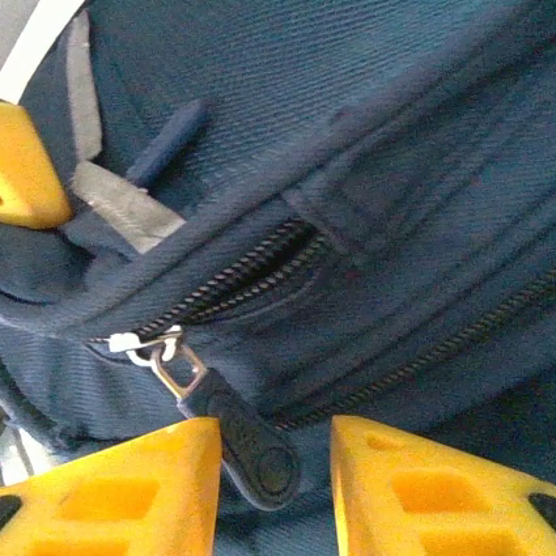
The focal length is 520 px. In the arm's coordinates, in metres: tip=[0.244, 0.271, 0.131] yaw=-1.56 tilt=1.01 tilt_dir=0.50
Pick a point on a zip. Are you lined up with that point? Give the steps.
Zip: at (233, 275)
Spot straight below the gripper: (275, 441)
Gap right in the picture ≈ 0.004 m
Gap up in the picture ≈ 0.027 m
Picture right, in the arm's axes = (cos(yaw), sin(yaw)) = (cos(-1.56), sin(-1.56)) = (0.011, -1.000)
Picture up, in the arm's axes = (-sin(yaw), cos(yaw)) = (1.000, 0.011)
Move = gap right × picture right + gap up × picture up = 0.004 × (0.011, -1.000) + 0.027 × (1.000, 0.011) = (0.027, -0.004) m
Goal = tip + move = (0.244, 0.271) + (0.027, -0.004) = (0.271, 0.267) m
Distance to move = √(0.027² + (-0.004)²) = 0.027 m
Lined up (within 0.02 m)? 0.027 ≥ 0.02, so no
